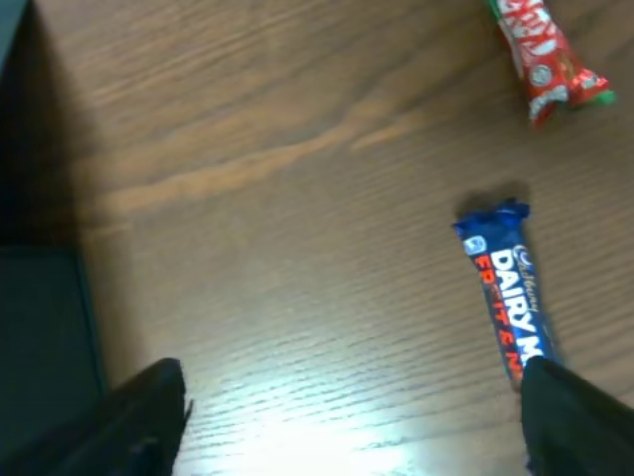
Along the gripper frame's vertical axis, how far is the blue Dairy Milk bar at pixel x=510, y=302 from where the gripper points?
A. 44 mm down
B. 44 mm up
A.
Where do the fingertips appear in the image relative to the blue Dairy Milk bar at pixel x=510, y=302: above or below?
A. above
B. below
B.
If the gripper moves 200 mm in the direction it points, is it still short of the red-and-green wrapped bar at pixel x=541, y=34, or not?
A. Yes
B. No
B.
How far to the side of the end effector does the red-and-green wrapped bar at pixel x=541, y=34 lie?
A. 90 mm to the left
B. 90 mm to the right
B.
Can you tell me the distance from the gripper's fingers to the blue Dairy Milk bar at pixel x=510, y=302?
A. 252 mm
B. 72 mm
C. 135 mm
C.
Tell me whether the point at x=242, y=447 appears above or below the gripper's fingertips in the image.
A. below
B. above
A.
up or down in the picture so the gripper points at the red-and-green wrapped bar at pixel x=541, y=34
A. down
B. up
B.
